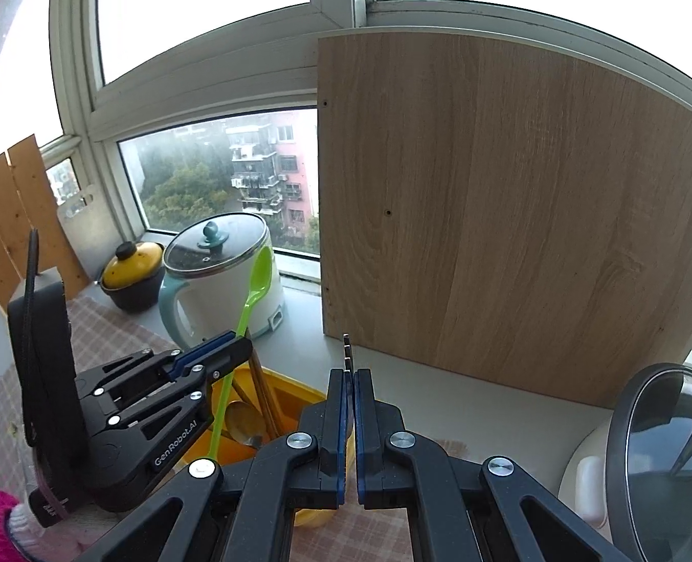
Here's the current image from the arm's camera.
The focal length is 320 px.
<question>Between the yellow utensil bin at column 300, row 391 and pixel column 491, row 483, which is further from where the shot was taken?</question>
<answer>the yellow utensil bin at column 300, row 391</answer>
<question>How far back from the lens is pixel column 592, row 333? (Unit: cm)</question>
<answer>around 29.2 centimeters</answer>
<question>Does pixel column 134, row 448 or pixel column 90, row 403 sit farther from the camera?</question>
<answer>pixel column 90, row 403</answer>
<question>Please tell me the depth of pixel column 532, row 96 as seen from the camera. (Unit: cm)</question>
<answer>around 22.1 centimeters</answer>
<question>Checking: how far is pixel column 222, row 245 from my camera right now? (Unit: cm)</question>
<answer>around 42.6 centimeters</answer>
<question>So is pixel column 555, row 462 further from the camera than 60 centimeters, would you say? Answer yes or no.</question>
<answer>no</answer>
